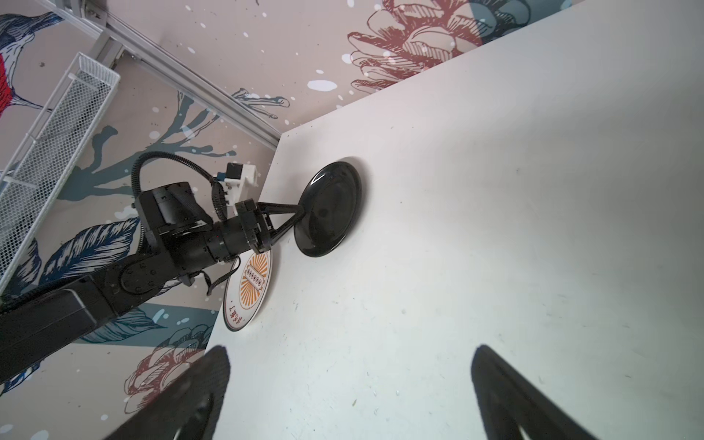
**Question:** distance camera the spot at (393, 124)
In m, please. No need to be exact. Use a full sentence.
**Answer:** The spot at (393, 124) has a depth from the camera of 0.37 m.

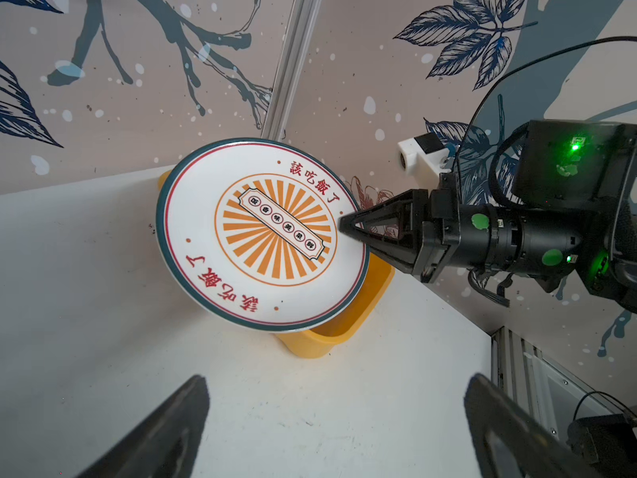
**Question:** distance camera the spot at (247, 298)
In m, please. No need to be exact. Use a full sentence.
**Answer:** The spot at (247, 298) has a depth from the camera of 0.20 m.

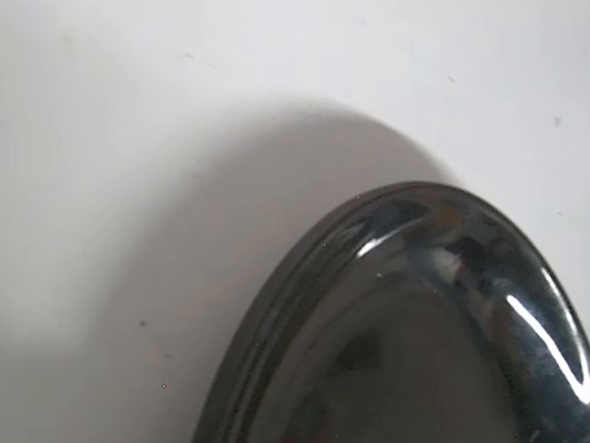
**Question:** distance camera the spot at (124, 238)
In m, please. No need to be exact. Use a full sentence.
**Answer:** The spot at (124, 238) has a depth from the camera of 0.11 m.

